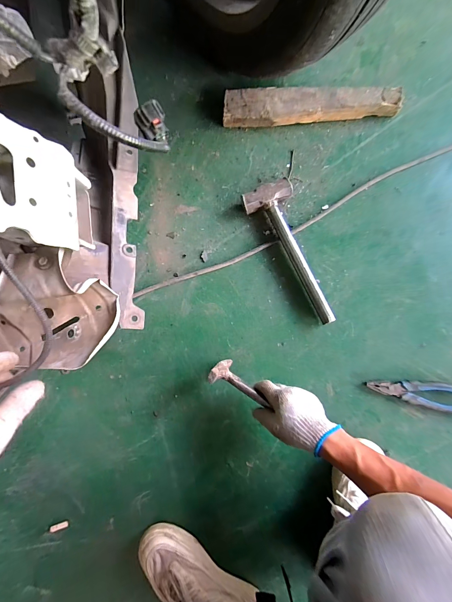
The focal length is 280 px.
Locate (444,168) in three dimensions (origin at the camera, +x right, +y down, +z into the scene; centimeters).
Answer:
(46.4, -28.3, 59.6)

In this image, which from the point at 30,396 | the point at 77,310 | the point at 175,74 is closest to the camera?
the point at 30,396

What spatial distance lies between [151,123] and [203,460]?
0.588 metres

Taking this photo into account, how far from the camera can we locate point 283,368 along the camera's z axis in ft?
1.941

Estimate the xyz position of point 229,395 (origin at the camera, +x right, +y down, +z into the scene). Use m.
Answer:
(0.007, 0.195, 0.591)

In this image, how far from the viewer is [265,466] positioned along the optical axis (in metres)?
0.570

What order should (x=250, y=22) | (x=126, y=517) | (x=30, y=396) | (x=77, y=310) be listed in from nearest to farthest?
(x=30, y=396)
(x=77, y=310)
(x=250, y=22)
(x=126, y=517)

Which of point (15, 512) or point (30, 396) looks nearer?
point (30, 396)

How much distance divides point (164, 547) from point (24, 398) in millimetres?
414

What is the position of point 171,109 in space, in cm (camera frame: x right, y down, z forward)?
(-12.8, -45.7, 66.4)

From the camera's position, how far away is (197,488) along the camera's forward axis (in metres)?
0.571

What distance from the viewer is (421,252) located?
579 millimetres

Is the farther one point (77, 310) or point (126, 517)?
point (126, 517)

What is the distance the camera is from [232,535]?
21.84 inches

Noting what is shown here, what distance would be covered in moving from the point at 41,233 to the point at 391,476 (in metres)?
0.517

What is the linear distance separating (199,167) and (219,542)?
0.786 m

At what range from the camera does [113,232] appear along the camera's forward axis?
1.766 feet

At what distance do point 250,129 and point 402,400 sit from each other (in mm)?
664

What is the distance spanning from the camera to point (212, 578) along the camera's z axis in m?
0.507

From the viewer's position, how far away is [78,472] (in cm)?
59.9

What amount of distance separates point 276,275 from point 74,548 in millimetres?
702

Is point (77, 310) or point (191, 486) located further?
point (191, 486)

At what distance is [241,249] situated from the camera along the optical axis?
0.624 metres
